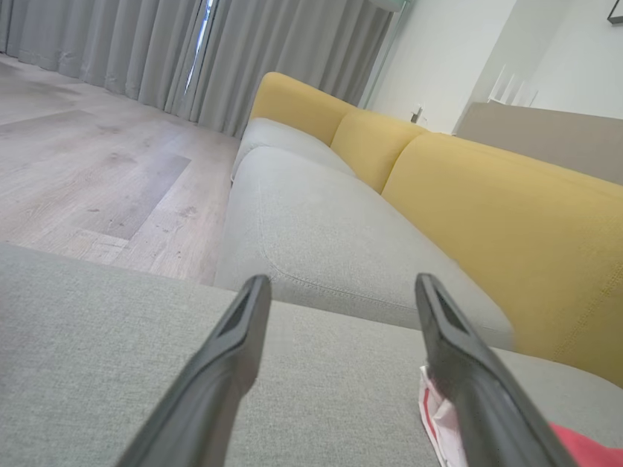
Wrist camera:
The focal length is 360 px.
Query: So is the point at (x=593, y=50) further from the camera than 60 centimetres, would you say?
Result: yep
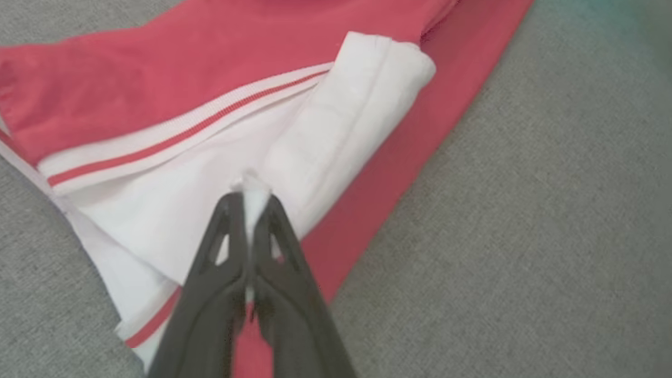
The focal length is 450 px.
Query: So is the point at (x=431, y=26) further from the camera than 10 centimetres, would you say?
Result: yep
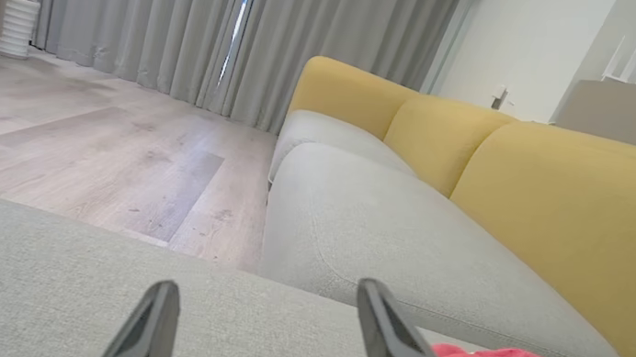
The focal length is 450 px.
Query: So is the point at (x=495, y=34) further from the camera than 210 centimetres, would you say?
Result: yep
